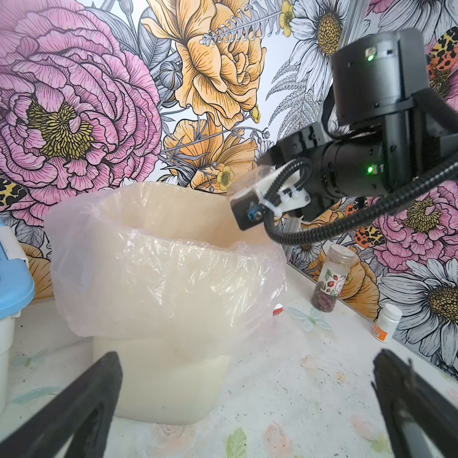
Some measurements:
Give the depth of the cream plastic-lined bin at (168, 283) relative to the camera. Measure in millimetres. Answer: 243
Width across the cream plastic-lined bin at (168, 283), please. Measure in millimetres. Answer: 237
